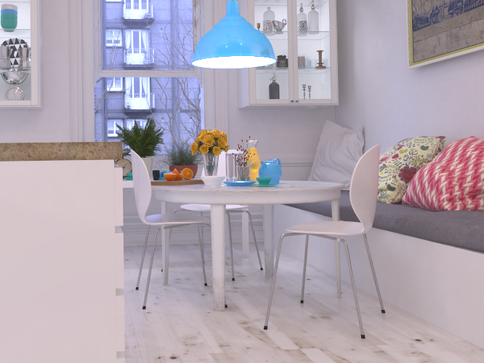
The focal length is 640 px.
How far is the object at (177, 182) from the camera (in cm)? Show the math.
Edge pixels: (150, 183), (203, 181)
Real span ≈ 32.4 cm
Span in pixels = √((203 − 150)² + (183 − 181)²) = 53 px
Distance = focal length × real span / span in pixels = 640 × 32.4 / 53 = 391.2 cm
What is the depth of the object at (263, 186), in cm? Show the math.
Edge pixels: (252, 185), (278, 186)
Real span ≈ 14.3 cm
Span in pixels = √((278 − 252)² + (186 − 185)²) = 26 px
Distance = focal length × real span / span in pixels = 640 × 14.3 / 26 = 352.0 cm
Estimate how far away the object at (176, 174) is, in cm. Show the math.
Edge pixels: (163, 175), (193, 173)
Real span ≈ 18.6 cm
Span in pixels = √((193 − 163)² + (175 − 173)²) = 30 px
Distance = focal length × real span / span in pixels = 640 × 18.6 / 30 = 396.8 cm
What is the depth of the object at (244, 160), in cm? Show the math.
Edge pixels: (247, 140), (239, 180)
Real span ≈ 24.7 cm
Span in pixels = √((247 − 239)² + (180 − 140)²) = 41 px
Distance = focal length × real span / span in pixels = 640 × 24.7 / 41 = 385.6 cm
